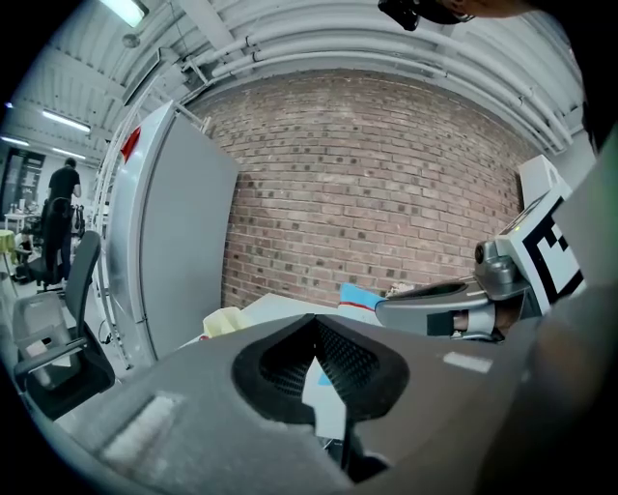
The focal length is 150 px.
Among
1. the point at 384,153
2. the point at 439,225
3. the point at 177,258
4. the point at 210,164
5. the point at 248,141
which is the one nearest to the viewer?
the point at 177,258

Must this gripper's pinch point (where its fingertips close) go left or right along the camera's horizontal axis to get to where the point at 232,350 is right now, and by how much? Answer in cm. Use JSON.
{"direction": "left", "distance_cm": 4.3}

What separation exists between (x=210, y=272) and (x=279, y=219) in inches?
19.08

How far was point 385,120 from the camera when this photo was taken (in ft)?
2.257

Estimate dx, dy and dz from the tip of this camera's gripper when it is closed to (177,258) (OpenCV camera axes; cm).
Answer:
(-57.7, 0.9, 38.2)

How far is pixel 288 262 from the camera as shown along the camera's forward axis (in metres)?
0.796

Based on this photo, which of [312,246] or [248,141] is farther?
[248,141]

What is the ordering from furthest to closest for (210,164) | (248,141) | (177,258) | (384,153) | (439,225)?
(248,141)
(384,153)
(439,225)
(210,164)
(177,258)

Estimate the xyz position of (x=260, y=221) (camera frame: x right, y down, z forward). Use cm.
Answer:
(-29.8, -13.1, 82.9)

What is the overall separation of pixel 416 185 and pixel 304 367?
3.019 ft

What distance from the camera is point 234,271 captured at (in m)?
0.862

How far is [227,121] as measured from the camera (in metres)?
0.907

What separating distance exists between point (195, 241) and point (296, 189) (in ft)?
1.924

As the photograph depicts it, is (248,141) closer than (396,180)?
No

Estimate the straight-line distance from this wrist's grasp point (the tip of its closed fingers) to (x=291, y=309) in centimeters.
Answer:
61.2

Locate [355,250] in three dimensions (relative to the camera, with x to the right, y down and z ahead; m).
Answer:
(0.232, 0.036, 0.730)

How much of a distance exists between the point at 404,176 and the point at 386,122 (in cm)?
38.8

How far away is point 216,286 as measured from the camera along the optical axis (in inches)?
29.93

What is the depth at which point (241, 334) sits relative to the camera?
6.8 cm

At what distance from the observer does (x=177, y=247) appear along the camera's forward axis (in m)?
0.487

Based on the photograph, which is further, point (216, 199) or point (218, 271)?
point (218, 271)

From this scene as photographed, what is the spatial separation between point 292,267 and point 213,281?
465mm

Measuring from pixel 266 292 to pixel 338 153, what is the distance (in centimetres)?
91.0

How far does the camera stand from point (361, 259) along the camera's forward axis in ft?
2.377

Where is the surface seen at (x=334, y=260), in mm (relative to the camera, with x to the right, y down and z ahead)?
(124, 87, 750)

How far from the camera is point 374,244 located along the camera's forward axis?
2.338 ft

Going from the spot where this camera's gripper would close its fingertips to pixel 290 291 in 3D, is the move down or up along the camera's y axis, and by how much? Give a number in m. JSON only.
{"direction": "down", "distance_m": 0.215}
